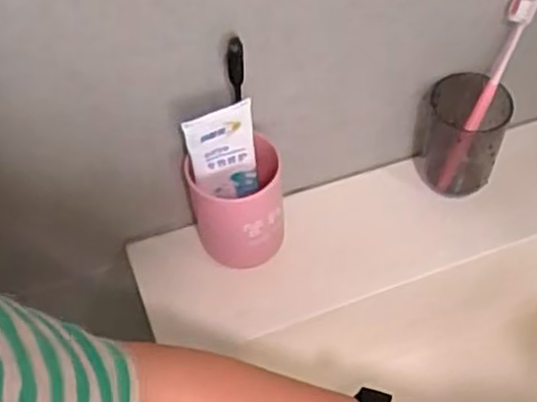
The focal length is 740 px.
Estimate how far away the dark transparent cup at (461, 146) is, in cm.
67.3
